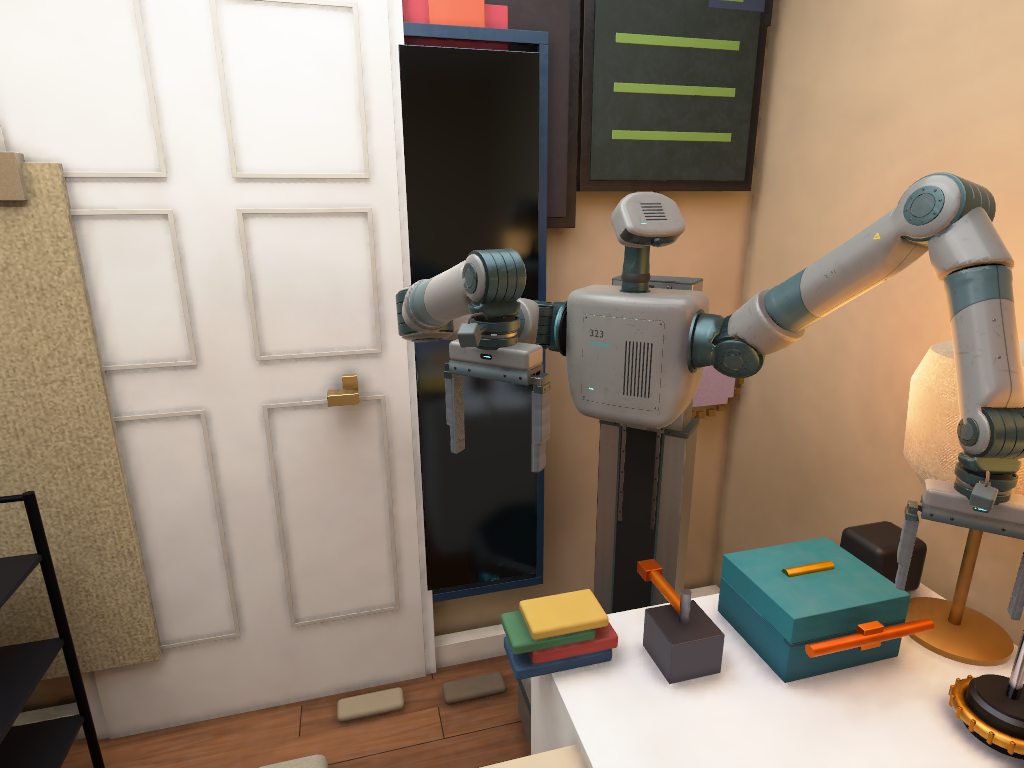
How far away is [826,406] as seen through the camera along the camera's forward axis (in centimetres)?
168.5

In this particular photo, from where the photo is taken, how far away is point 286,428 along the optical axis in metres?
1.639

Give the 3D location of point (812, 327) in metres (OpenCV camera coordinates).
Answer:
(0.854, -0.161, 1.712)

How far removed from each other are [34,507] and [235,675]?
761mm

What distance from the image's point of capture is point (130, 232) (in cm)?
141.8

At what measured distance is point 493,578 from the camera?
1.949 meters

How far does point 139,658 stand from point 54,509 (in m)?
0.493

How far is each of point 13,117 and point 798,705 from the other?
6.310 feet

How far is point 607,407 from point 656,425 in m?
0.117

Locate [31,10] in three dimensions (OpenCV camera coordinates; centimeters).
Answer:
(-100.7, -78.2, 126.2)

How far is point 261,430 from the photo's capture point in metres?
1.623

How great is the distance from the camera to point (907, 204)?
915 millimetres

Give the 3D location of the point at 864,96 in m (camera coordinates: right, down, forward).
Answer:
(0.867, -0.708, 1.483)

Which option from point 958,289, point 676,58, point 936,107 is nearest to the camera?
point 958,289

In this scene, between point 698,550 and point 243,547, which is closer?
point 243,547

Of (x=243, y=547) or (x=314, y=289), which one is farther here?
(x=243, y=547)

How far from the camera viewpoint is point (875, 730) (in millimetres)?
934

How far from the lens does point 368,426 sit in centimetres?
169.8

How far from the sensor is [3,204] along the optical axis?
1.320 m

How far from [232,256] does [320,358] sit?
1.077 feet

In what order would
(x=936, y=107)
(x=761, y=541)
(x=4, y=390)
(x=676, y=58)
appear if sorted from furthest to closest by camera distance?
(x=761, y=541), (x=676, y=58), (x=4, y=390), (x=936, y=107)

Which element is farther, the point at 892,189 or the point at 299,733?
the point at 299,733

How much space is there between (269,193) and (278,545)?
964 millimetres
